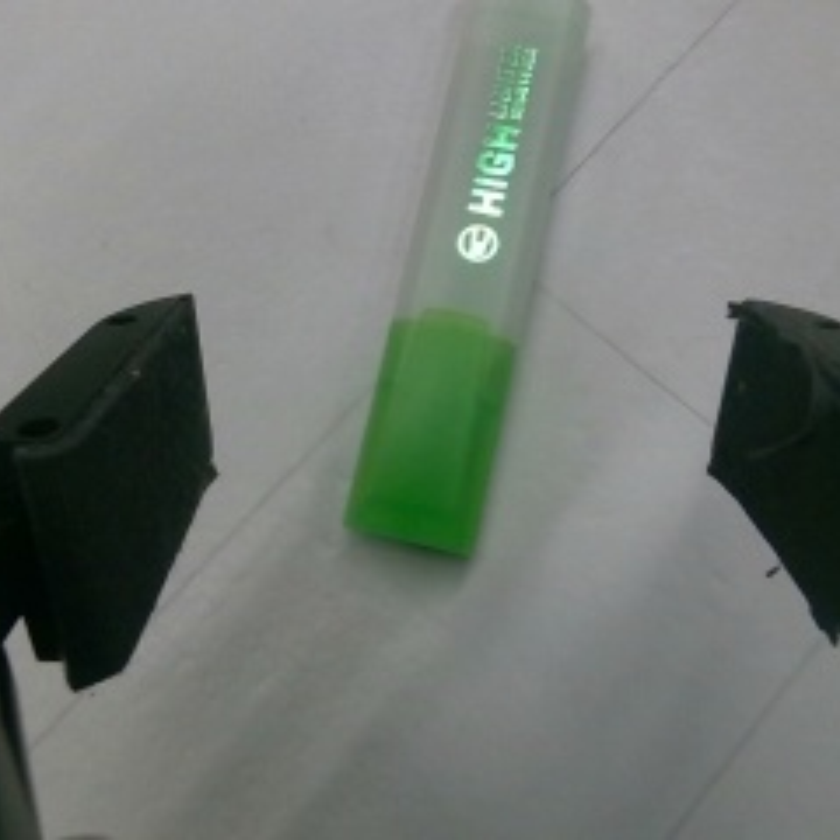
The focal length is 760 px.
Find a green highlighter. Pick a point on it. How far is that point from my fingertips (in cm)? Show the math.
Where the fingertips would meet: at (446, 387), depth ≈ 10.8 cm
Green highlighter: at (467, 316), depth ≈ 13.7 cm
Forward = object depth - fingertip depth = 13.7 - 10.8 = 2.9 cm
Right of the fingertips ≈ 0.5 cm
Down from the fingertips ≈ -1.4 cm
Total distance = √(forward² + right² + down²) = √(2.9² + 0.5² + (-1.4)²) = 3.3 cm
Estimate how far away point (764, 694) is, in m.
0.133
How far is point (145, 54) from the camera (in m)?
0.168
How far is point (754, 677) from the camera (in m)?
0.134
